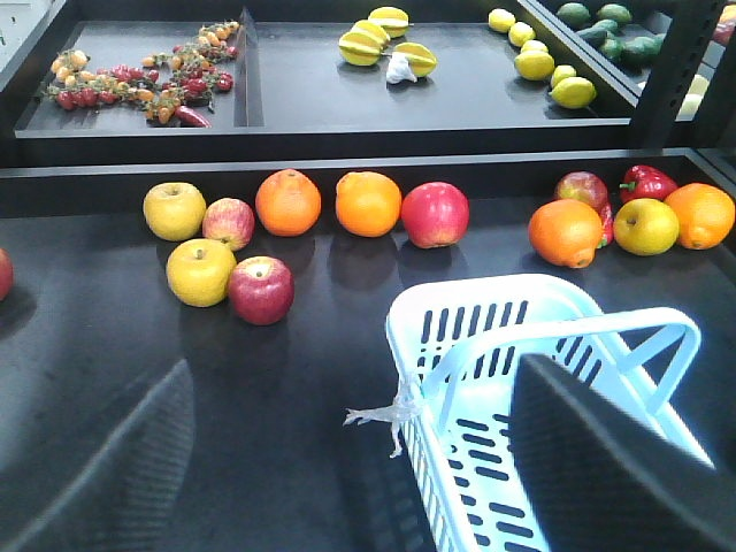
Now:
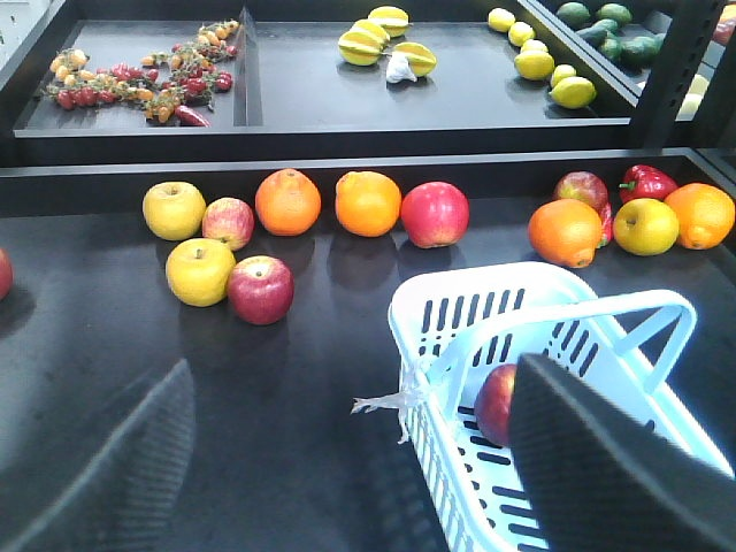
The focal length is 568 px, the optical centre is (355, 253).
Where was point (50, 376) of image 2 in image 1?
[51, 376]
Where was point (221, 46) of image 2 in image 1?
[221, 47]
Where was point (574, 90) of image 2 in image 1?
[574, 90]
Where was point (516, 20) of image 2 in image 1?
[517, 20]
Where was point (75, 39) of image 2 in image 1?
[75, 40]
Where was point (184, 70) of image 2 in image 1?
[185, 71]
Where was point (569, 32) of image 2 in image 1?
[569, 33]
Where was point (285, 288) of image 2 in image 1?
[285, 288]
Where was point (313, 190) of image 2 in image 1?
[313, 190]
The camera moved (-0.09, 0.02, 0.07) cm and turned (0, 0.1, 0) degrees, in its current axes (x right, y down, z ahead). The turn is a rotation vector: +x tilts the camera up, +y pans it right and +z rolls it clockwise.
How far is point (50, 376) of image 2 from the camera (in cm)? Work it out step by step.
Match in image 1: (51, 376)
Lens distortion: small
Without the rotation = (51, 376) rotated by (0, -0.1, 0) degrees = (50, 376)
Shift in x = 50 - 50 = 0 px, too small to triangulate
Depth ≈ 60.4 cm
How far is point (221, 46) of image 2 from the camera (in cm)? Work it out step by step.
Match in image 1: (221, 47)
Lens distortion: small
Without the rotation = (221, 47) rotated by (0, -0.1, 0) degrees = (220, 47)
Shift in x = 220 - 221 = -1 px, too small to triangulate
Depth ≈ 126.3 cm
